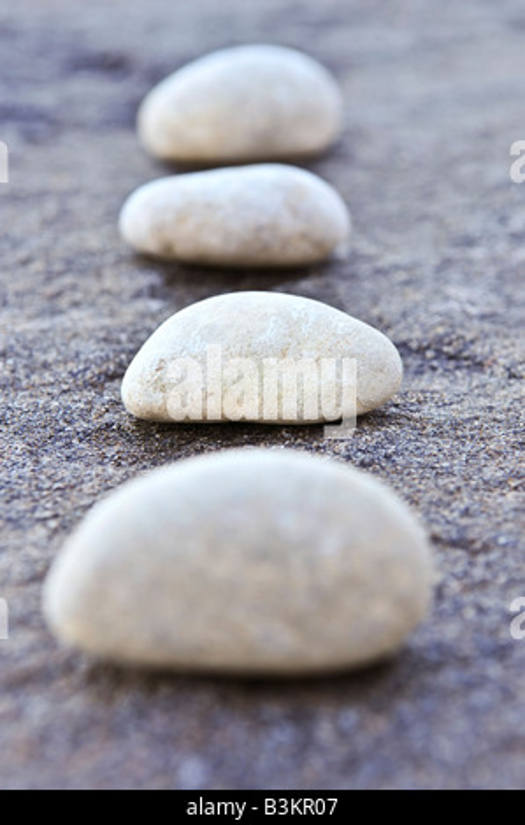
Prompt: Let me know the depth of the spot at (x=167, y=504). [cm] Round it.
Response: around 21 cm

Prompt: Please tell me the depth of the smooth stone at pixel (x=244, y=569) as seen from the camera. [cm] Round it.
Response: around 21 cm

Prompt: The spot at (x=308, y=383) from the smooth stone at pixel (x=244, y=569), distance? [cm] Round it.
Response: around 8 cm

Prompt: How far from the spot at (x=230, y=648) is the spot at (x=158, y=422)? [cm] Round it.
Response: around 9 cm

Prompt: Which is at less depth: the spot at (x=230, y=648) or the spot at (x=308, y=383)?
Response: the spot at (x=230, y=648)

